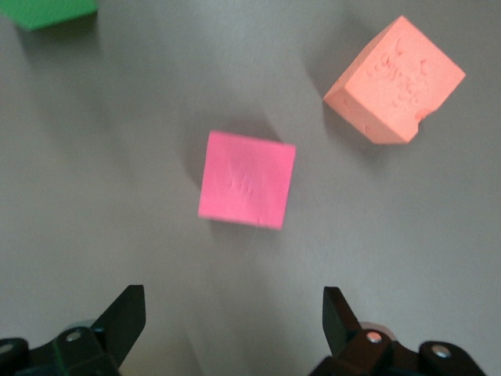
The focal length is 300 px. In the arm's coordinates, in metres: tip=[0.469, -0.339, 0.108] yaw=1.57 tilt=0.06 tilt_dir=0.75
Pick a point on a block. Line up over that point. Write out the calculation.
Block: at (401, 77)
Going straight down, the gripper lands at: (236, 242)
Gap right in the image ≈ 0.116 m
Gap up in the image ≈ 0.131 m
Image right, in the arm's axes = (cos(yaw), sin(yaw)) = (cos(1.57), sin(1.57)) = (0.001, 1.000)
Image up, in the arm's axes = (-sin(yaw), cos(yaw)) = (-1.000, 0.001)
Move = gap right · image right + gap up · image up = 0.116 · (0.001, 1.000) + 0.131 · (-1.000, 0.001) = (-0.131, 0.116) m
Goal = tip + move = (0.469, -0.339) + (-0.131, 0.116) = (0.338, -0.223) m
Length of the move = √((-0.131)² + 0.116²) = 0.175 m
Lined up already (within 0.02 m)? 0.175 ≥ 0.02, so no
